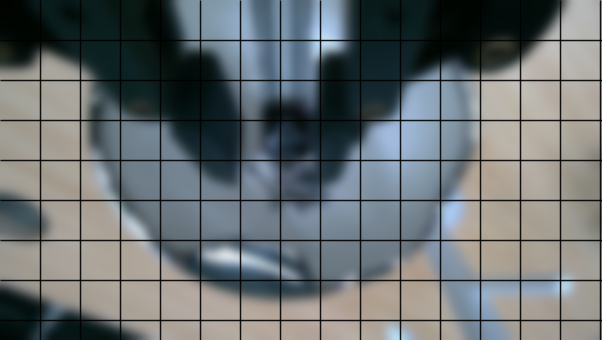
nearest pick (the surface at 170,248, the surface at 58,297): The surface at 170,248.
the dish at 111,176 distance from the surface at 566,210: 12.2 inches.
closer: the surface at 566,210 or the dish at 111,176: The dish at 111,176.
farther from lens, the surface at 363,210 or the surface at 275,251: The surface at 363,210.
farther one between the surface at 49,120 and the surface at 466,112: The surface at 49,120.
